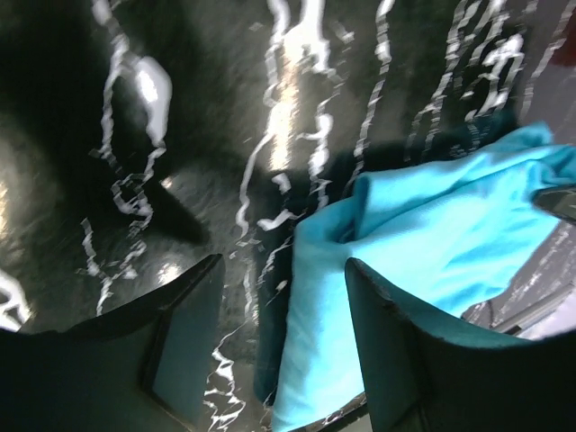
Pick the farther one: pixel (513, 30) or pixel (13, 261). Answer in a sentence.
Of the pair pixel (513, 30) and pixel (13, 261), the one farther out is pixel (513, 30).
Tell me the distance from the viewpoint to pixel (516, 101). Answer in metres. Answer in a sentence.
The depth of pixel (516, 101) is 0.215 meters.
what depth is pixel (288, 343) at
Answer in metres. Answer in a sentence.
The camera sees pixel (288, 343) at a depth of 0.205 meters.
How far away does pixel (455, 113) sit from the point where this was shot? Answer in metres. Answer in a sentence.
Along the camera's viewing axis, pixel (455, 113) is 0.191 meters out.
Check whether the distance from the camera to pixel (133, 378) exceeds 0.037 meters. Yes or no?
Yes
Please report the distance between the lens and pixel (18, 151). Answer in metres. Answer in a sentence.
Measured from the camera, pixel (18, 151) is 0.098 meters away.
